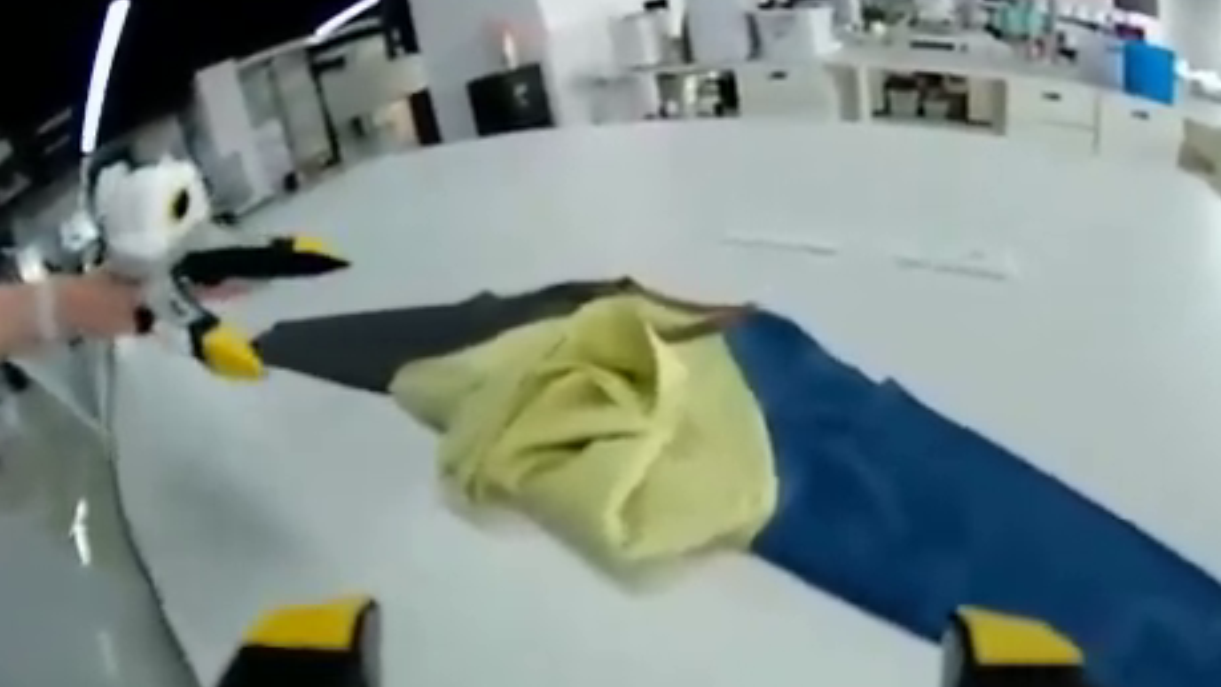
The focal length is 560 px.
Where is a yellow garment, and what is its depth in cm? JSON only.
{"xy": [615, 432], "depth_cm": 30.8}
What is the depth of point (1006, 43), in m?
4.26
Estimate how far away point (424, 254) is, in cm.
69.7
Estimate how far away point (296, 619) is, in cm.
8.3
